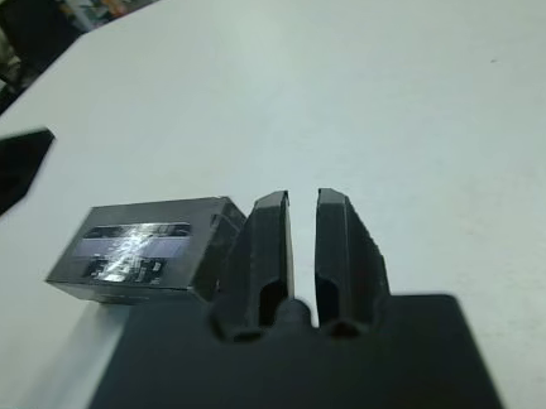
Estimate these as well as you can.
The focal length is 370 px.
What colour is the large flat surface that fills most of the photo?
White

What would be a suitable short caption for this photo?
A black gripper hovers near a dark box with a shiny label on a white surface.

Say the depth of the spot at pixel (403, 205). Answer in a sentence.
Its depth is about 18 centimeters.

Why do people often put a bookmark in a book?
They use it to find the page where they stopped reading.

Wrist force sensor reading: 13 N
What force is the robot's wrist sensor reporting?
The wrist force sensor is reporting 13 N.

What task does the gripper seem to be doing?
Possibly reaching for a box

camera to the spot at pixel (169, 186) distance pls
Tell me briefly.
About 30 centimeters.

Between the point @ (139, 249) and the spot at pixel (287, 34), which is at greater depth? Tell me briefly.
Farther: the spot at pixel (287, 34)

